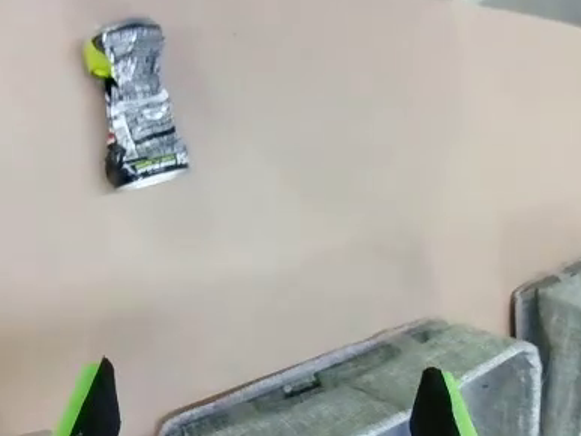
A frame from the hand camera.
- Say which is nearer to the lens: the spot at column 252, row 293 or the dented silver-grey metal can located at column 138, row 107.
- It looks like the dented silver-grey metal can located at column 138, row 107 is nearer.
